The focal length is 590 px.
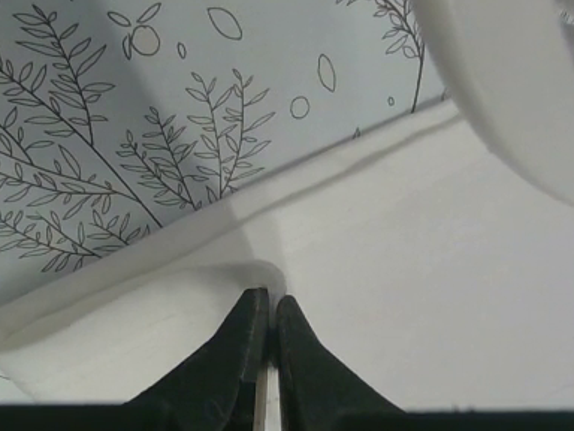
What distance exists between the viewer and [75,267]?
0.513 ft

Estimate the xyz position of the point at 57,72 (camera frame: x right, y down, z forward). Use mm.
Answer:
(-50, -31, 127)

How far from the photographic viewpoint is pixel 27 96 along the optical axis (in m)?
0.127

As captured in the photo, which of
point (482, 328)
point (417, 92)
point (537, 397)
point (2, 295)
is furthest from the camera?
point (537, 397)

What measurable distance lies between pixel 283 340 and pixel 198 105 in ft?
0.215

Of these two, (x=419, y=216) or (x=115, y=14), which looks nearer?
(x=115, y=14)

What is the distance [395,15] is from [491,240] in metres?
0.117

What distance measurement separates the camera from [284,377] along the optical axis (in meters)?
0.089

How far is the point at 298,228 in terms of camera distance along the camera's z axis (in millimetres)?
185

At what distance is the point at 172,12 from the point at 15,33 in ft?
0.108

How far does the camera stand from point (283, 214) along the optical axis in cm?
17.9

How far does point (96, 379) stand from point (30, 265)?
0.180 ft

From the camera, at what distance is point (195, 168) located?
6.09 inches

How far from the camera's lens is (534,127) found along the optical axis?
0.218 ft

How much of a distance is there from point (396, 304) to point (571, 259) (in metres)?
0.097

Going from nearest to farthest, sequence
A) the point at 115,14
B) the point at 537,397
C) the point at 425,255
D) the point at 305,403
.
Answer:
the point at 305,403
the point at 115,14
the point at 425,255
the point at 537,397

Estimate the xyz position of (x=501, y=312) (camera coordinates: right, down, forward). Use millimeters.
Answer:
(100, 45, 273)

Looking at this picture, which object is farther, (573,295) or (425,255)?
(573,295)

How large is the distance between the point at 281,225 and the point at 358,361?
0.092 meters

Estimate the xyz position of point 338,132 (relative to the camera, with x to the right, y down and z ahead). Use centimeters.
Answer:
(1.5, -2.3, 16.8)

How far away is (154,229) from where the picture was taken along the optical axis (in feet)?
0.527

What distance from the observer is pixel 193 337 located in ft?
0.644

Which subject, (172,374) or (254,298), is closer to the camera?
(172,374)
